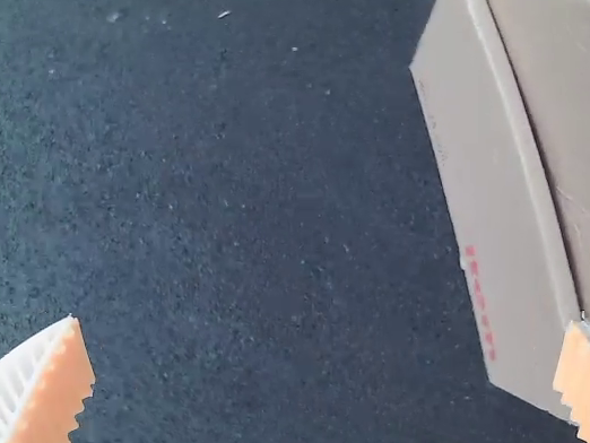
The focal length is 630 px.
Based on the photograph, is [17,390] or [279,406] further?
[279,406]

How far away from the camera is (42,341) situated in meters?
0.114

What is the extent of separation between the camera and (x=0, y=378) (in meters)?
0.102

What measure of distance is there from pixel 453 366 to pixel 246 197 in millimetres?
102

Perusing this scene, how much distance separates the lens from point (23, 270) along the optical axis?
234mm

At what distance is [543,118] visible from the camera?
5.71 inches

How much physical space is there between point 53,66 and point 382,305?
0.171 metres

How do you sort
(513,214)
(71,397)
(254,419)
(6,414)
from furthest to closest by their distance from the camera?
(254,419)
(513,214)
(71,397)
(6,414)

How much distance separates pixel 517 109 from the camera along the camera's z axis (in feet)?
0.500

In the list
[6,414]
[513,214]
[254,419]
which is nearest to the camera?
[6,414]

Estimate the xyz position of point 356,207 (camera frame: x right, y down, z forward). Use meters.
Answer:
(0.023, -0.005, 0.236)

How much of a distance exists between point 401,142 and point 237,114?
65 millimetres

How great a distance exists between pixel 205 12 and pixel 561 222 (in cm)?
16.8

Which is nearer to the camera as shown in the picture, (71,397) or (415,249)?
(71,397)

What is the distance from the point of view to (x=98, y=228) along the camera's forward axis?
9.27 inches

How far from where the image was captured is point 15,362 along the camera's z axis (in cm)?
10.7

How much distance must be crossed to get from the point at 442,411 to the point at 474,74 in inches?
5.09

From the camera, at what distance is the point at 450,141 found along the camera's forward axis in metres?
0.211

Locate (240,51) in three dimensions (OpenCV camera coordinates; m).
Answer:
(-0.023, -0.069, 0.243)

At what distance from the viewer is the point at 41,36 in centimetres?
24.5

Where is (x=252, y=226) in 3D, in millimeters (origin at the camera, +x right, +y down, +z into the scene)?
(-16, 2, 235)

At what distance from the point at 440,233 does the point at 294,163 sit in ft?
0.203
